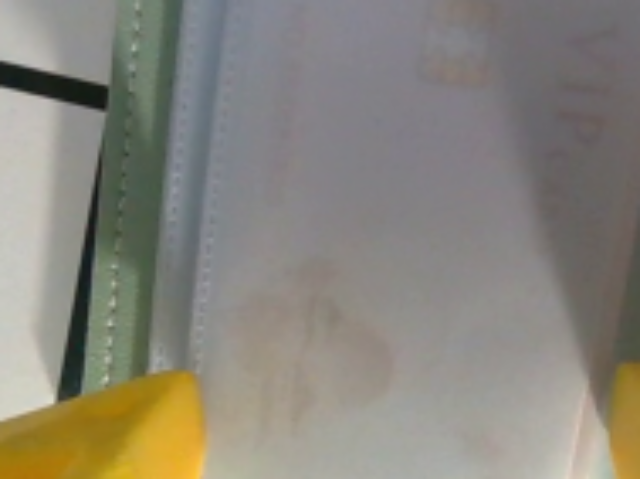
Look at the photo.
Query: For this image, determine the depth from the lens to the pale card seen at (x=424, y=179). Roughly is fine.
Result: Around 9 cm.
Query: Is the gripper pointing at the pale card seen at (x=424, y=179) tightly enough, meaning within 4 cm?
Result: Yes.
